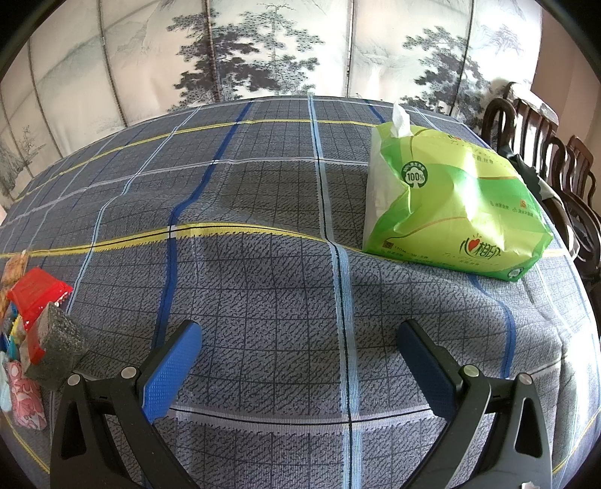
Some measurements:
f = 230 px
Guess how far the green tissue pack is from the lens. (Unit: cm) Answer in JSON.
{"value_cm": 10.1}
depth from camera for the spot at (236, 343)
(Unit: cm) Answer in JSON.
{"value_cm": 10.9}
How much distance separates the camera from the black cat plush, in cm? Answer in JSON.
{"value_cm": null}
